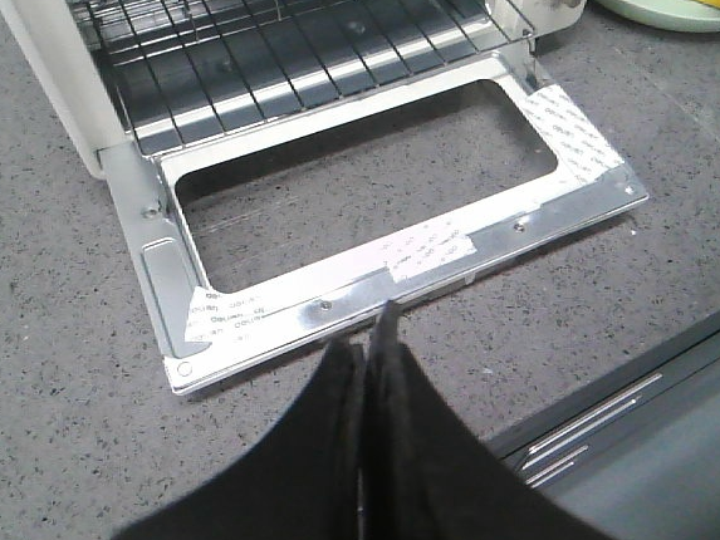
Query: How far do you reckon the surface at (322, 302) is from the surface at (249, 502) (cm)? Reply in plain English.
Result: roughly 25.5 cm
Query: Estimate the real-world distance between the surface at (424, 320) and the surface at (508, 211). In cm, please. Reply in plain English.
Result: I get 7.9 cm.
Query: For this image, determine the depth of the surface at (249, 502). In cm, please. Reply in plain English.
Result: Depth: 6.8 cm.
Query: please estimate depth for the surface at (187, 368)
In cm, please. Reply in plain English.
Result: About 30.3 cm from the camera.
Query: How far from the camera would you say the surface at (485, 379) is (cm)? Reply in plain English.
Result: About 33.3 cm from the camera.
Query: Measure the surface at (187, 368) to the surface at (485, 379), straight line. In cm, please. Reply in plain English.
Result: approx 15.4 cm
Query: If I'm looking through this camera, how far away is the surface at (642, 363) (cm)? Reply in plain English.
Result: Looks like 34.2 cm.
